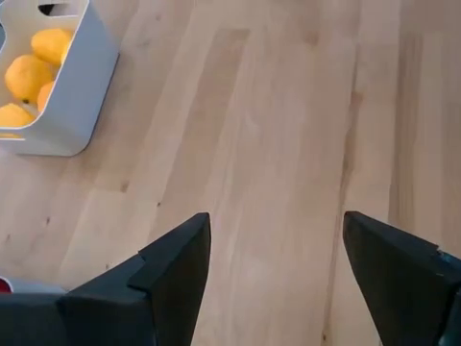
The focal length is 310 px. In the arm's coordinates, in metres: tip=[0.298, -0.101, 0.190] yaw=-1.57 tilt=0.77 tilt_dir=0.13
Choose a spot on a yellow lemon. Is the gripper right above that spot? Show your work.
Yellow lemon: at (29, 73)
Going straight down, the gripper lands at: (284, 280)
Offset right in the picture ~ -0.315 m
Offset up in the picture ~ 0.253 m
Picture right, in the arm's axes = (cos(yaw), sin(yaw)) = (cos(-1.57), sin(-1.57)) = (0.001, -1.000)
Picture up, in the arm's axes = (-sin(yaw), cos(yaw)) = (1.000, 0.001)
Move = offset right * picture right + offset up * picture up = -0.315 * (0.001, -1.000) + 0.253 * (1.000, 0.001) = (0.253, 0.315) m
New position = tip + move = (0.298, -0.101) + (0.253, 0.315) = (0.551, 0.214) m
Distance to move = sqrt(0.253**2 + 0.315**2) = 0.404 m
Lined up (within 0.02 m)? 0.404 >= 0.02, so no
